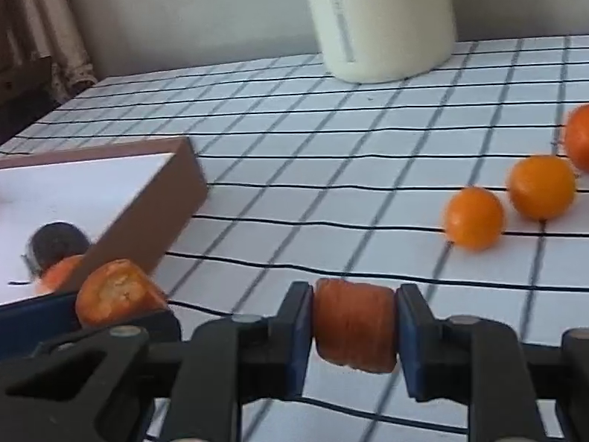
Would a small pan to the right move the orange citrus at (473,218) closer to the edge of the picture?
no
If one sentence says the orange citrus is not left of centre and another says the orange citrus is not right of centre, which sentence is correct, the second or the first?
the first
